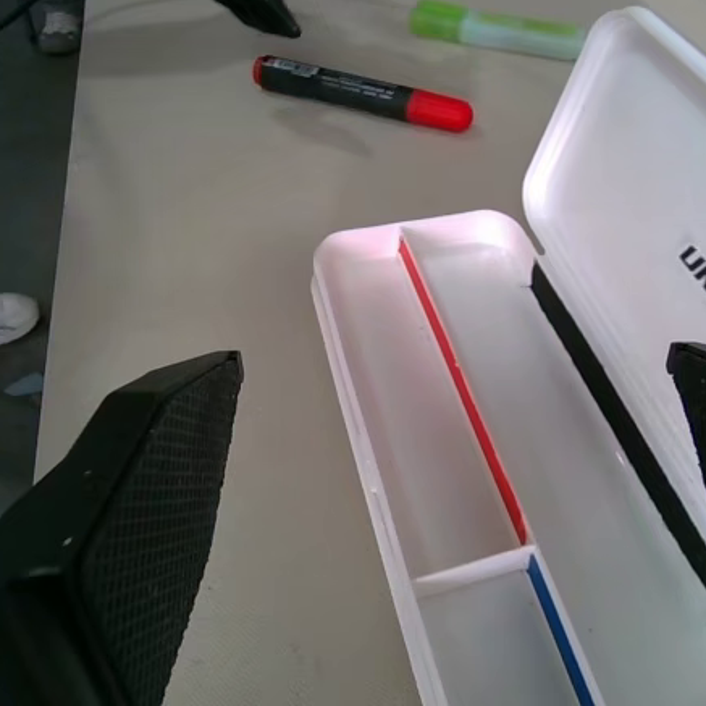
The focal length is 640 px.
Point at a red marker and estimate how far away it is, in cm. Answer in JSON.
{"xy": [278, 75], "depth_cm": 35.6}
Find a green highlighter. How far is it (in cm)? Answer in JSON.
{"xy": [440, 20], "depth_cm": 42.4}
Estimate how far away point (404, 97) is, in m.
0.35
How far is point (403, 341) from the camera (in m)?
0.25
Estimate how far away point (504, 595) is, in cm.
18.9
